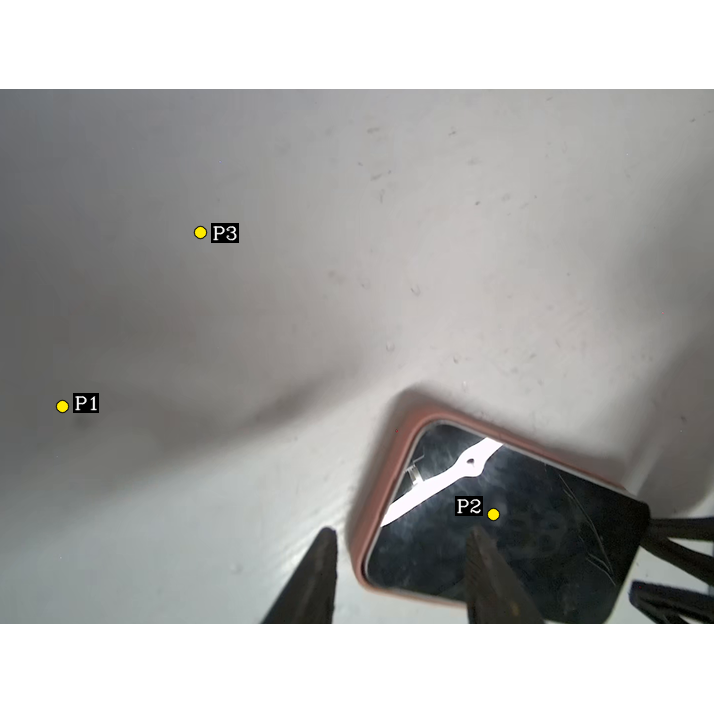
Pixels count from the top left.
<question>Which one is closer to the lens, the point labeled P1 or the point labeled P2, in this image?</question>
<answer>point labeled P1</answer>
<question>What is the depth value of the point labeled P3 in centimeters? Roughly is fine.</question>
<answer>12</answer>
